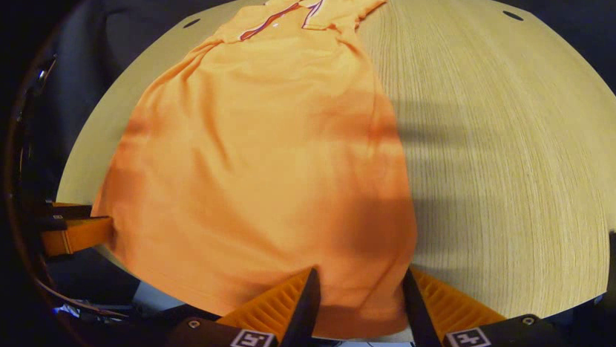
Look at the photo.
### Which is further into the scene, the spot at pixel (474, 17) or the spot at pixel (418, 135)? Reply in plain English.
It's the spot at pixel (474, 17).

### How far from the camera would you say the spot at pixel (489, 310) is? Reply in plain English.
The depth is 2.7 inches.

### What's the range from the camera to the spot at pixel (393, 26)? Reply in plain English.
It's about 10.2 inches away.

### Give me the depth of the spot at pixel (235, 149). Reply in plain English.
Around 7.4 inches.

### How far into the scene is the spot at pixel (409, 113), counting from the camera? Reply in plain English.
Roughly 7.0 inches.

